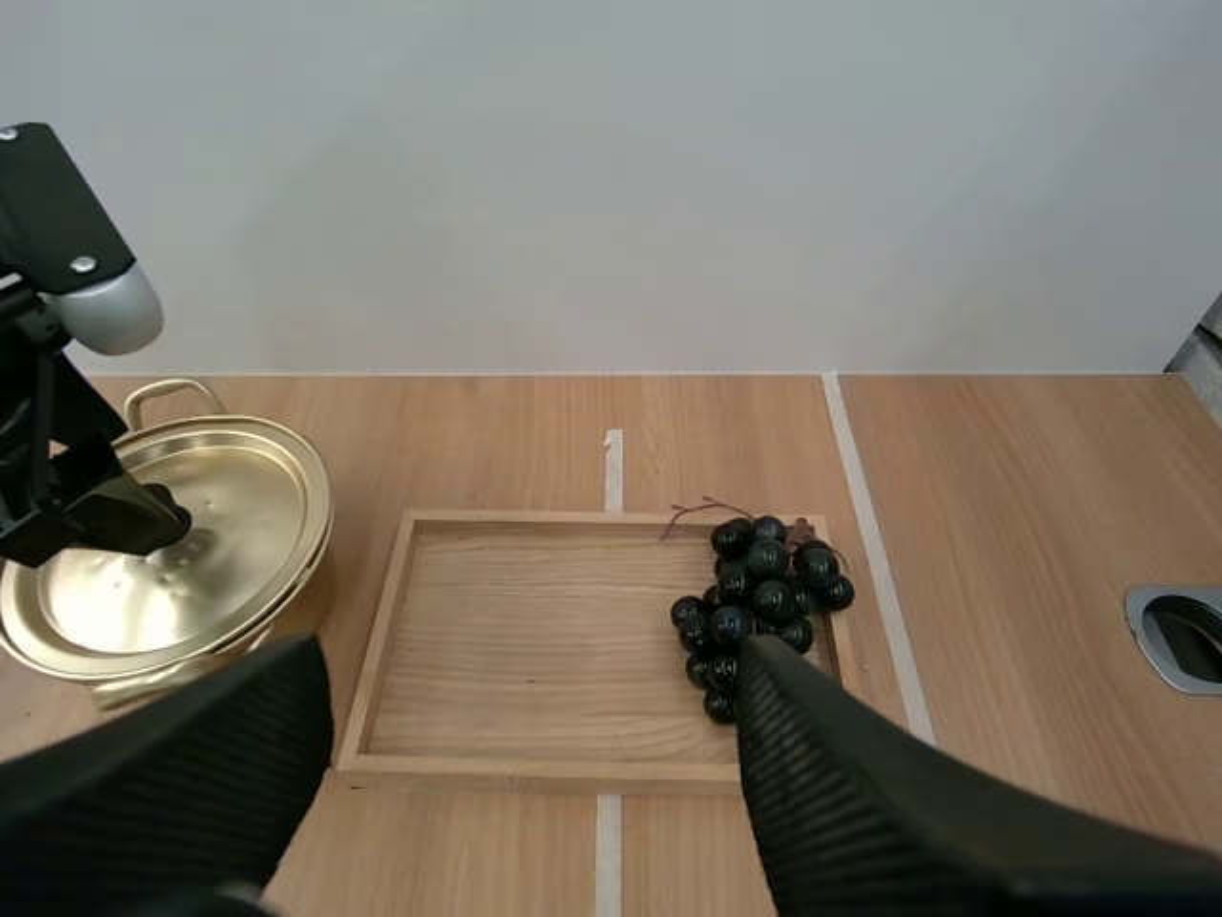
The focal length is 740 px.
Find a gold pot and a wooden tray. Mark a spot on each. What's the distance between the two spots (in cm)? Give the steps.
Gold pot: at (128, 625), depth ≈ 36.1 cm
Wooden tray: at (524, 667), depth ≈ 41.1 cm
Difference across the image ≈ 19.2 cm
Depth difference = 41.1 − 36.1 = 5.0 cm
Total distance = √(difference across the image² + depth difference²) = √(19.2² + 5.0²) = 19.8 cm
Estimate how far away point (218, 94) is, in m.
0.416
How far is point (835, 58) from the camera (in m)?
0.398
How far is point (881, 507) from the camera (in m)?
0.489
